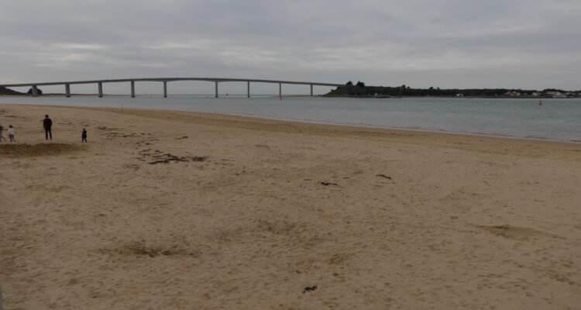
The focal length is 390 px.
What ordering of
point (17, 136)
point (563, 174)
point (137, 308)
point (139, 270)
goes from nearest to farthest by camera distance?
1. point (137, 308)
2. point (139, 270)
3. point (563, 174)
4. point (17, 136)

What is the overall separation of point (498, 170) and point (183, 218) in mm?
9508

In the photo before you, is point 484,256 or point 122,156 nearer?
point 484,256

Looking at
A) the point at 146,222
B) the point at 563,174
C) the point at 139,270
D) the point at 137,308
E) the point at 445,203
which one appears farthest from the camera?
the point at 563,174

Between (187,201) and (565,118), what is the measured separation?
52.8 metres

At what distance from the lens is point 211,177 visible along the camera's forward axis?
408 inches

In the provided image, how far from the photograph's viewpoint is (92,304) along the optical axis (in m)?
4.38

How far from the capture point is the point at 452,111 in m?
65.0

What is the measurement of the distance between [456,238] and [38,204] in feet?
25.7

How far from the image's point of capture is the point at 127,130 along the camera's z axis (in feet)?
68.7

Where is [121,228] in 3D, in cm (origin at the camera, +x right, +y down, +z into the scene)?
(-289, 125, 674)

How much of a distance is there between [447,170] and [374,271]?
24.4 feet

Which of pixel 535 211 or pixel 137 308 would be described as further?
pixel 535 211

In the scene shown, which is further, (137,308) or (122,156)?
(122,156)

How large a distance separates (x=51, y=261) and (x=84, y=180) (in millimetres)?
4899

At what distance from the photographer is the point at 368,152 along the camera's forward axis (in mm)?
14930

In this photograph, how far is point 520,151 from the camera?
16469 millimetres

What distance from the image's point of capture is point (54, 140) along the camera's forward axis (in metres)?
16.7

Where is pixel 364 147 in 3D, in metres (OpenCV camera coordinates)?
(3.06, -0.30, 16.30)

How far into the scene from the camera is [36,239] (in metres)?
6.08

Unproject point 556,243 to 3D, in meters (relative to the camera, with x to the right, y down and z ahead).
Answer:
(4.16, 1.39, 6.16)

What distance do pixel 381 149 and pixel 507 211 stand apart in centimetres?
816

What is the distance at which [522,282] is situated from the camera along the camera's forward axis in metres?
4.93
